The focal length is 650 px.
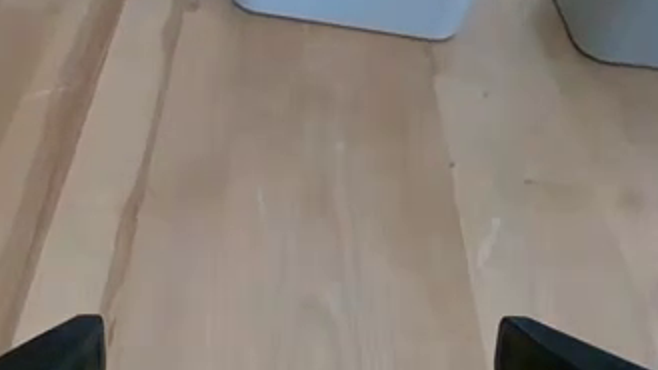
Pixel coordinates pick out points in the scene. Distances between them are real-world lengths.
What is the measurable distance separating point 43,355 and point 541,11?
0.567 meters

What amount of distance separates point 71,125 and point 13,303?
0.134 m

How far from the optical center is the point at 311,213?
380 millimetres

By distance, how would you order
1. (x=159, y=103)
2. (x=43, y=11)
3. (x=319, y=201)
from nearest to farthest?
(x=319, y=201) < (x=159, y=103) < (x=43, y=11)

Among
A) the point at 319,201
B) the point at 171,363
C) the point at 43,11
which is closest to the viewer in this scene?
the point at 171,363

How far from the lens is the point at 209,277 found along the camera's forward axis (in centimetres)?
33.7

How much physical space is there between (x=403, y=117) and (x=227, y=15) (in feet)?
0.534

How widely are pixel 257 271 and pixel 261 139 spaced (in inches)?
4.05

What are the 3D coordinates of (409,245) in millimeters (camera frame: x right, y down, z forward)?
(44, 35, 377)

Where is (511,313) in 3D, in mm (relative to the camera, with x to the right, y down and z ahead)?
(95, 69, 358)

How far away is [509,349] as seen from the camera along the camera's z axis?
107 millimetres

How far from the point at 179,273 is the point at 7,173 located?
12.5cm

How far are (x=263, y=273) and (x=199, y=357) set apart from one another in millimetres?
61

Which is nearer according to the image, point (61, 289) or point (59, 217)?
point (61, 289)

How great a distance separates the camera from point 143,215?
0.356 metres

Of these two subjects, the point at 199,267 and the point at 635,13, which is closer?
the point at 199,267

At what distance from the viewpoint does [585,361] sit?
3.51 inches

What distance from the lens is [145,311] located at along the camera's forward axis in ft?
1.035

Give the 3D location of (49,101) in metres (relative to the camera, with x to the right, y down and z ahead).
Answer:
(-0.183, -0.055, 0.406)

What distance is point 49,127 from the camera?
1.280ft

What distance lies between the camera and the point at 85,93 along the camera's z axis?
0.417 m

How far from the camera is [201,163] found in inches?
15.43

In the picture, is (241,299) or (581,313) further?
(581,313)
